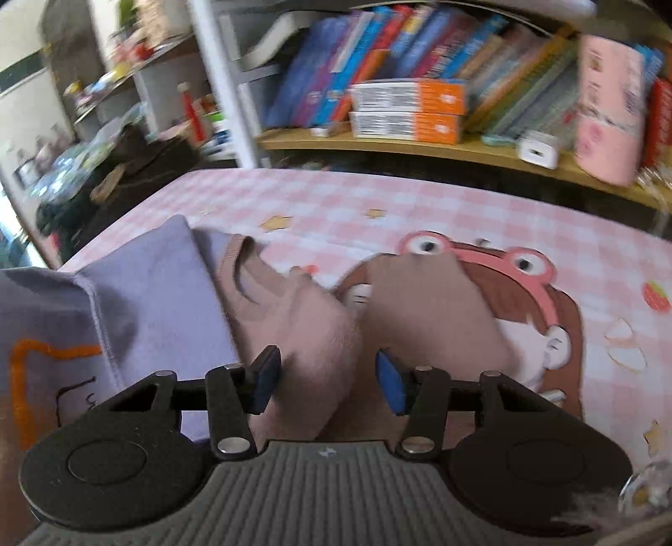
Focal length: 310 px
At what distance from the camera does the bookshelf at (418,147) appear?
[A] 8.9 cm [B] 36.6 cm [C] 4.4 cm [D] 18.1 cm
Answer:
B
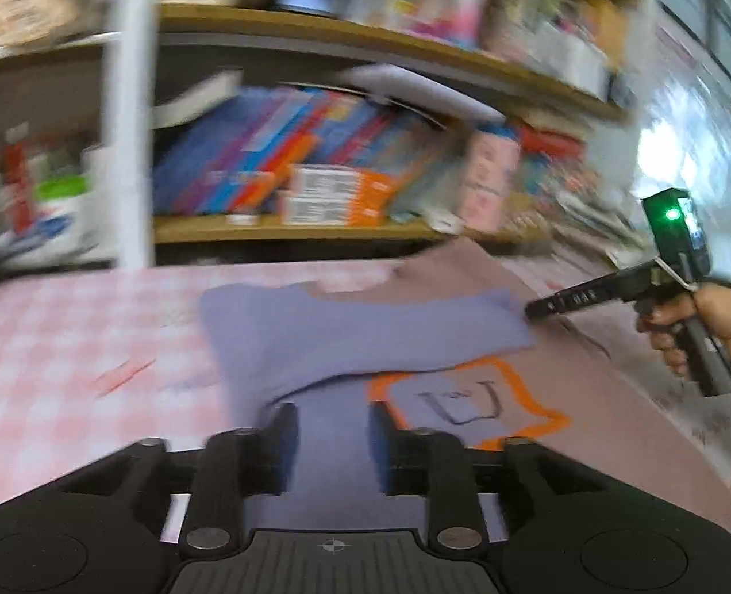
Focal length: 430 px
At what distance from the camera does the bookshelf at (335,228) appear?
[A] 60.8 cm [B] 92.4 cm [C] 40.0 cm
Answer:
A
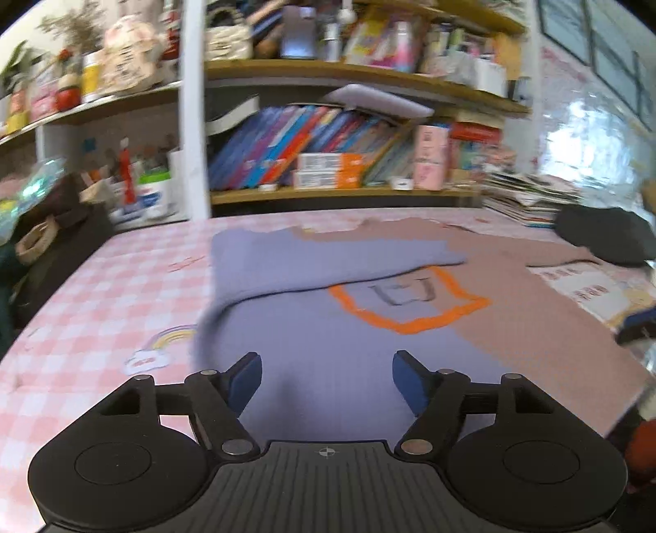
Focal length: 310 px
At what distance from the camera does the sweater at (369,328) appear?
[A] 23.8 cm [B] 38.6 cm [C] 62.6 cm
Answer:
A
